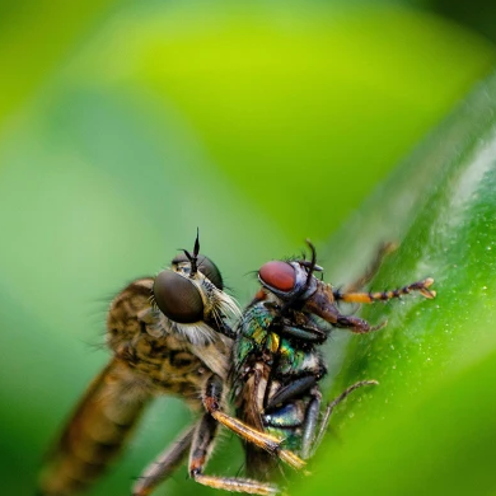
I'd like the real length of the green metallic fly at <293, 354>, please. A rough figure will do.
1 centimetre.

